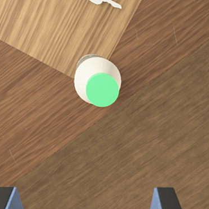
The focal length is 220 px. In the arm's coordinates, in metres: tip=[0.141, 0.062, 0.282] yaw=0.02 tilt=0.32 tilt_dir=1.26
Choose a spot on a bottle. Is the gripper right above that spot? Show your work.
Bottle: at (99, 82)
Spot straight below the gripper: (81, 97)
Offset right in the picture ≈ 0.016 m
Offset up in the picture ≈ 0.053 m
Picture right, in the arm's axes = (cos(yaw), sin(yaw)) = (cos(0.02), sin(0.02)) = (1.000, 0.020)
Picture up, in the arm's axes = (-sin(yaw), cos(yaw)) = (-0.020, 1.000)
Move = offset right × picture right + offset up × picture up = 0.016 × (1.000, 0.020) + 0.053 × (-0.020, 1.000) = (0.015, 0.053) m
Target = tip + move = (0.141, 0.062) + (0.015, 0.053) = (0.156, 0.115) m
Length of the move = √(0.015² + 0.053²) = 0.055 m
Lined up (within 0.02 m)? 0.055 ≥ 0.02, so no
